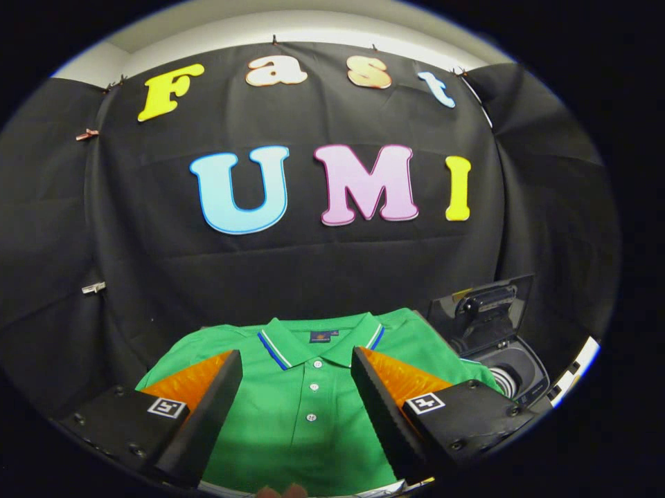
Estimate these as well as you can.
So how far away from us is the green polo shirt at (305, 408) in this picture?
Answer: roughly 169 millimetres
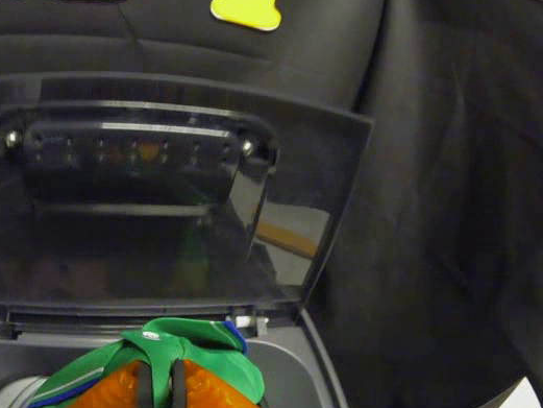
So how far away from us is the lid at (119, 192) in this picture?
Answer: roughly 207 millimetres
